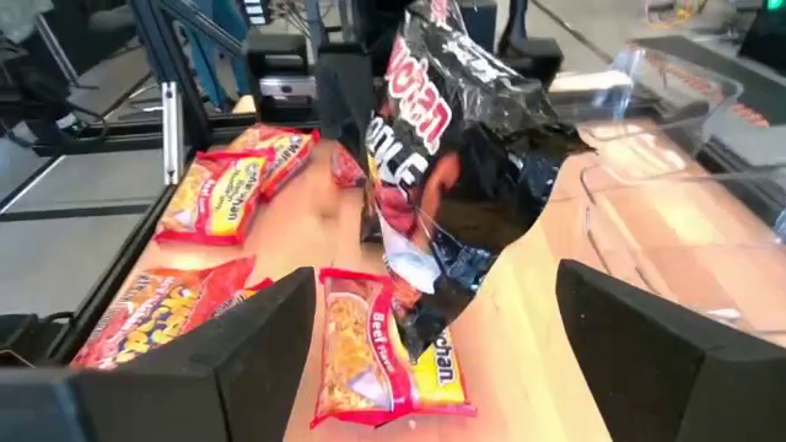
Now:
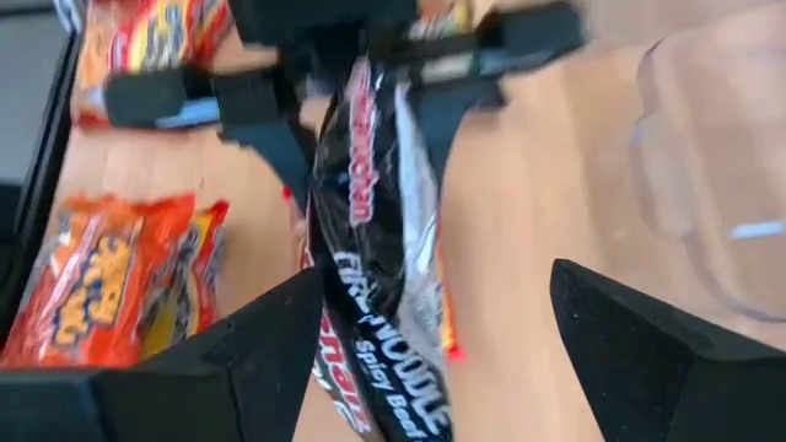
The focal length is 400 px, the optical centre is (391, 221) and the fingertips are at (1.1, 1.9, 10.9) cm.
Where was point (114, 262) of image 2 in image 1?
[182, 303]
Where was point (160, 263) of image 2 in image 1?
[221, 302]
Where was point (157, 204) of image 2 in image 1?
[225, 265]
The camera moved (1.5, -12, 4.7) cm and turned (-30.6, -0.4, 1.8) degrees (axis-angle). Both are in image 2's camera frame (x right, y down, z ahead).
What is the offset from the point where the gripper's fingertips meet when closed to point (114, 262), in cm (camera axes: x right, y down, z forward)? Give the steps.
Same point in image 1: (182, 303)
Lens distortion: small
Corrected for the turn = (182, 303) rotated by (30.6, 0.4, -1.8) degrees = (178, 90)
Shift in y = 90 - 262 = -172 px
Pixels from centre = 90 - 221 = -131 px
Depth = (focal length · move down - pixels from centre · move ahead) / shift = (400 · (-12) - (-131) · 4.7) / (-172) = (-4800 - (-615.7)) / (-172) = -4184.3 / (-172) = 24.3 cm
Right of the camera ≈ -17.0 cm
Down from the camera ≈ 2.5 cm
Offset = (right, down, depth) - fingertips = (-17.0, 2.5, 24.3) - (1.1, 1.9, 10.9) = (-18.1, 0.6, 13.4) cm
If I closed now, would that point be between the fingertips? no
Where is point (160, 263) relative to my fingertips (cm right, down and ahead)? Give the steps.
Same point in image 1: (221, 302)
Lens distortion: small
Corrected for the turn = (221, 302) rotated by (30.6, 0.4, -1.8) degrees = (218, 88)
Shift in y = 88 - 263 = -175 px
Pixels from centre = 88 - 221 = -133 px
Depth = (focal length · move down - pixels from centre · move ahead) / shift = (400 · (-12) - (-133) · 4.7) / (-175) = (-4800 - (-625.1)) / (-175) = -4174.9 / (-175) = 23.9 cm
Right of the camera ≈ -14.0 cm
Down from the camera ≈ 2.5 cm
Offset = (right, down, depth) - fingertips = (-14.0, 2.5, 23.9) - (1.1, 1.9, 10.9) = (-15.1, 0.6, 13.0) cm
If I closed now, would that point be between the fingertips? no
